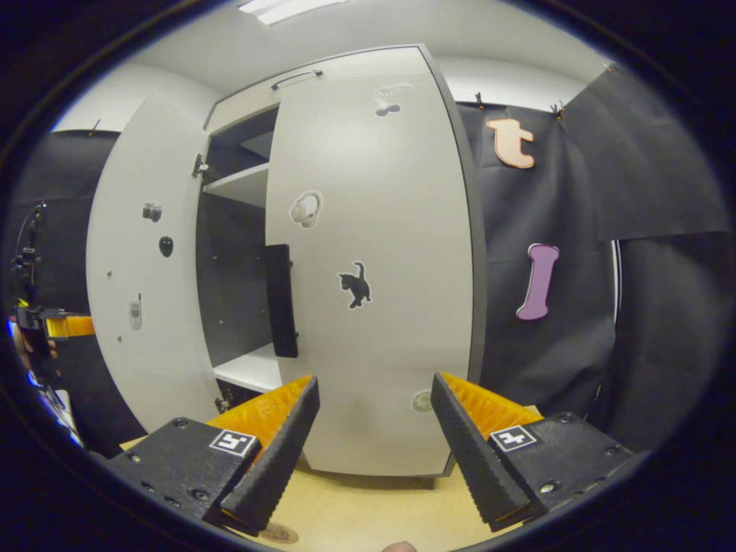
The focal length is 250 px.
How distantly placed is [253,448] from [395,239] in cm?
24.3

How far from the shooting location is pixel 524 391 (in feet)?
2.469

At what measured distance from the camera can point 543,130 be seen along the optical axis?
63.4 cm

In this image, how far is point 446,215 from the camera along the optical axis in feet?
0.817

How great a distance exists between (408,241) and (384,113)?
0.203 m

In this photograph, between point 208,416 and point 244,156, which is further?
point 244,156

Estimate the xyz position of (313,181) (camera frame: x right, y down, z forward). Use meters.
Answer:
(-0.069, -0.137, 0.284)

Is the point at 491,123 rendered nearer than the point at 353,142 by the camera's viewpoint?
No

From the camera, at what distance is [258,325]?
1.817 feet

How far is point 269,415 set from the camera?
9.4 cm

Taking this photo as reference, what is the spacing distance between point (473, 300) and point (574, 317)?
0.802 metres

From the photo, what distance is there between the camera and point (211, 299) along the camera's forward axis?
42.5cm

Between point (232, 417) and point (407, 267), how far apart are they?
22.2cm

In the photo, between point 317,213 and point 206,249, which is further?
point 206,249

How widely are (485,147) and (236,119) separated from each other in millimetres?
832

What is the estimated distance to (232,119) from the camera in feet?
1.162

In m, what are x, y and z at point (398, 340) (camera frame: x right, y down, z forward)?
(0.034, 0.082, 0.263)

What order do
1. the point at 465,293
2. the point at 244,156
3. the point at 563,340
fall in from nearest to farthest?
the point at 465,293 < the point at 244,156 < the point at 563,340

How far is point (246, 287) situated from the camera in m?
0.526

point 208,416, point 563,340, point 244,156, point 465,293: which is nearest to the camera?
point 465,293

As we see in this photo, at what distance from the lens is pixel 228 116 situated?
0.357 metres

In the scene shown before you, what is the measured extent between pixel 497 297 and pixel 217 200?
89.4cm

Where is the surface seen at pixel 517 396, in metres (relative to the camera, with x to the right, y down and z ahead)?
(0.627, 0.568, 0.761)
